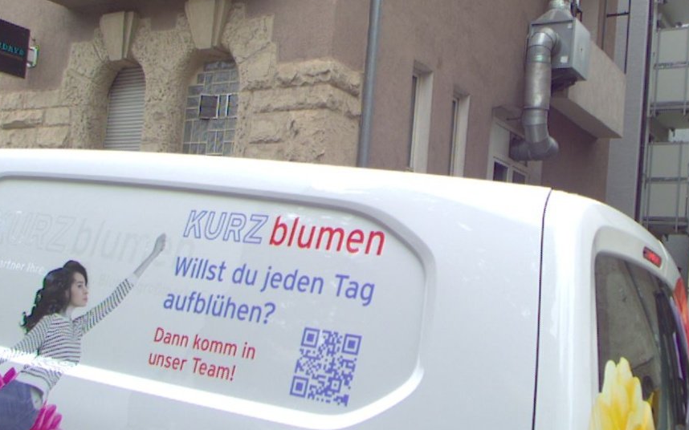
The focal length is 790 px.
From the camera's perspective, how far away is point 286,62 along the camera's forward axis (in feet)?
26.4

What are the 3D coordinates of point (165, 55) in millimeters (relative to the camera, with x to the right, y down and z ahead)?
(-2009, -1714, 9128)

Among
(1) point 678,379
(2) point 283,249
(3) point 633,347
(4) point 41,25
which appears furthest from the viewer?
(4) point 41,25

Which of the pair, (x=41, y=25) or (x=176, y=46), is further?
(x=41, y=25)

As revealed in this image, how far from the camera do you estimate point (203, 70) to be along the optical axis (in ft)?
29.6

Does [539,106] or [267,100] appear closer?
[267,100]

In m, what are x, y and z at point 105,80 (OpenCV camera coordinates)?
(-2.90, -1.57, 9.92)

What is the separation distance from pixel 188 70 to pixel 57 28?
2406 mm

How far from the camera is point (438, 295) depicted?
57.3 inches

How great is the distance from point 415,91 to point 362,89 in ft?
4.44

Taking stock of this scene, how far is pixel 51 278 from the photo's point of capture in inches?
89.3

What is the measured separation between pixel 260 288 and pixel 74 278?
0.62m

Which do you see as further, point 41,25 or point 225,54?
point 41,25

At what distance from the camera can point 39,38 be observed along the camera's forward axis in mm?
10527

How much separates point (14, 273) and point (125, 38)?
25.0ft

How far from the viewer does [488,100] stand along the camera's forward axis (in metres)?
10.6

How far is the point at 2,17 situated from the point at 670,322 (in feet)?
35.7

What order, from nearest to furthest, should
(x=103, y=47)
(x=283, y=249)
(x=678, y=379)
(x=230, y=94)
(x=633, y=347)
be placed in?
(x=633, y=347) < (x=283, y=249) < (x=678, y=379) < (x=230, y=94) < (x=103, y=47)

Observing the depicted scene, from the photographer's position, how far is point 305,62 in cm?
791

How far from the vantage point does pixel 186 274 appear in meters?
2.03

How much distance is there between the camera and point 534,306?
62.0 inches

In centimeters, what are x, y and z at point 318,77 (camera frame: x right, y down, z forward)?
(-25, -127, 775)

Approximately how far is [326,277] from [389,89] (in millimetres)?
7007
